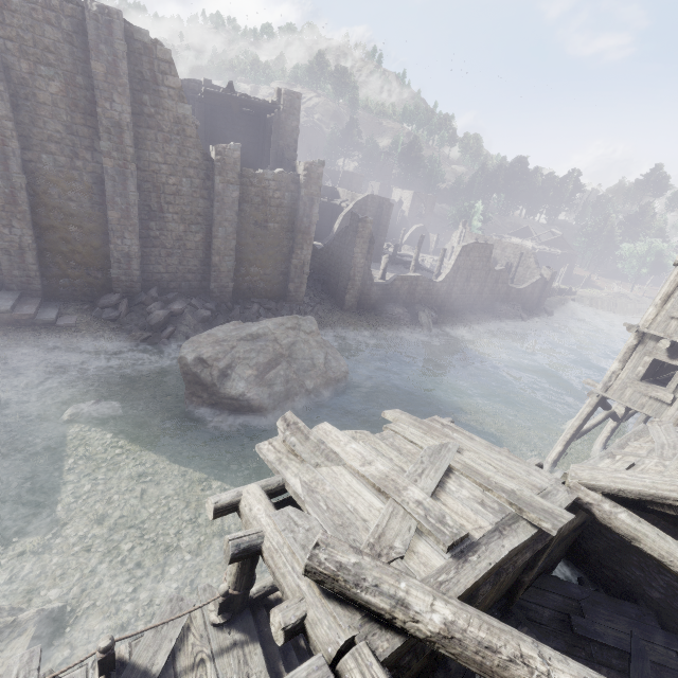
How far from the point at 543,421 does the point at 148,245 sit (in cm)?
2465

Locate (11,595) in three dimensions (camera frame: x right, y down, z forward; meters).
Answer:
(-7.20, 5.64, 7.44)

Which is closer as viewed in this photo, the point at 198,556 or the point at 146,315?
the point at 198,556

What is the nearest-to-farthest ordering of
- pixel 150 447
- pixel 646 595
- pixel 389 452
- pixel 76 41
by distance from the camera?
pixel 389 452
pixel 646 595
pixel 150 447
pixel 76 41

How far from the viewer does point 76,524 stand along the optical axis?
912 centimetres

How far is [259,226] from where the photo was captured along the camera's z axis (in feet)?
68.3

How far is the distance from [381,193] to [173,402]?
7018 centimetres

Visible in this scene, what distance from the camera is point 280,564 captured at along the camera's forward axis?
380 centimetres

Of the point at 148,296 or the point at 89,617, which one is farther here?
the point at 148,296

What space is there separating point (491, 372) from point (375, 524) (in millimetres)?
23436

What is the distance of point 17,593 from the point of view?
7.50 metres

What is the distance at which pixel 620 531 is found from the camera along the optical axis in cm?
509

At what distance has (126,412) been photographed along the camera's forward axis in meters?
13.3

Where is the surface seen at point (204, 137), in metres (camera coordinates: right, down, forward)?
(-9.87, -14.86, 24.97)

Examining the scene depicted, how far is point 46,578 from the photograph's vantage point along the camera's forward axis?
787 cm

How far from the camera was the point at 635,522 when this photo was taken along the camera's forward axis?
501 centimetres

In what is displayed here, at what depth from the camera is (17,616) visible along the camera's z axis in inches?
268

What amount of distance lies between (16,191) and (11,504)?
13454 millimetres

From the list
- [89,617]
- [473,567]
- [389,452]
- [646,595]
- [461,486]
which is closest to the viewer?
[473,567]

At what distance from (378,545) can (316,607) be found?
3.22 feet

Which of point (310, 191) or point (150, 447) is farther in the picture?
point (310, 191)

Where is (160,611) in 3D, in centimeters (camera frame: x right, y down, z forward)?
(-291, 444, 552)

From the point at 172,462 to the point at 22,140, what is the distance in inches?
603
